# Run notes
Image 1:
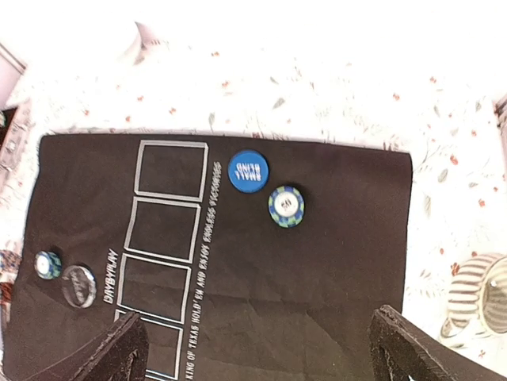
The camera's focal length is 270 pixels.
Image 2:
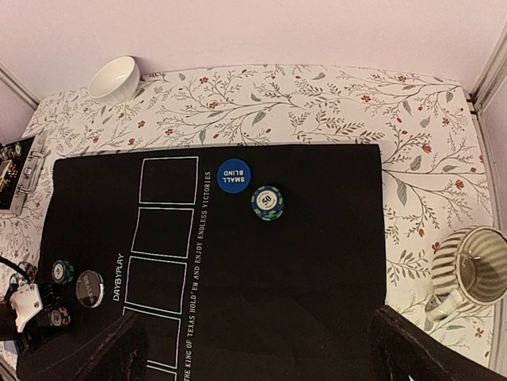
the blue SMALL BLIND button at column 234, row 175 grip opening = 4.7 centimetres
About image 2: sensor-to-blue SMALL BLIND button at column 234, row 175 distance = 37.3 centimetres
